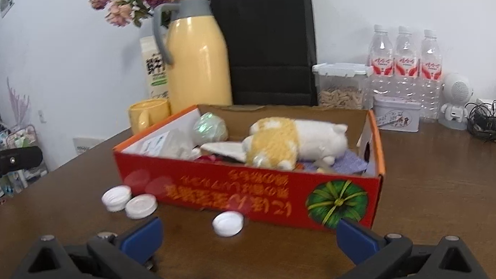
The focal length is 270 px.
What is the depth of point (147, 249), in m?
0.109
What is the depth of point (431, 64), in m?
0.485
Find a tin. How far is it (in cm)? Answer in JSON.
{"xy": [396, 114], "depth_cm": 49.3}
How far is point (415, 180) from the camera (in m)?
0.327
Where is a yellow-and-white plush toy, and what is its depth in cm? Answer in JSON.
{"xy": [286, 141], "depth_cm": 28.8}
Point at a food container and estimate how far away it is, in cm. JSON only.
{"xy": [340, 87], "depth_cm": 52.2}
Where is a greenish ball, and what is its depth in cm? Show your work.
Position in the image: (211, 126)
Endpoints: (191, 132), (225, 124)
Apparent size = sqrt((225 - 191)^2 + (132 - 124)^2) = 35 px
Real size: about 6.4 cm
Distance from the camera = focal length * real size / apparent size = 270 * 6.4 / 35 = 49.4 cm
